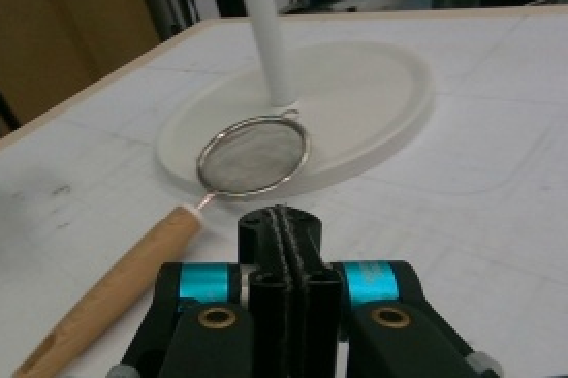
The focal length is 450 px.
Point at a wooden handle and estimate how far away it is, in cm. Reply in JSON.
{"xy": [120, 286], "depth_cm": 22.4}
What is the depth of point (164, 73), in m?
0.524
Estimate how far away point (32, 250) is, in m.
0.314
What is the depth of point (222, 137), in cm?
29.8
